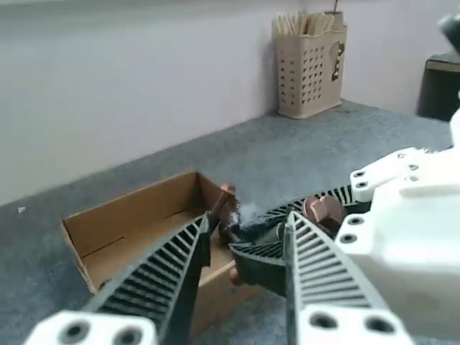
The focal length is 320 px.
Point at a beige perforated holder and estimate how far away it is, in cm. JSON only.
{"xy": [310, 72], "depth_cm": 72.0}
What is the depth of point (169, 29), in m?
0.594
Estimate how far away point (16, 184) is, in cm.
54.6
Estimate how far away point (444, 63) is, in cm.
105.0
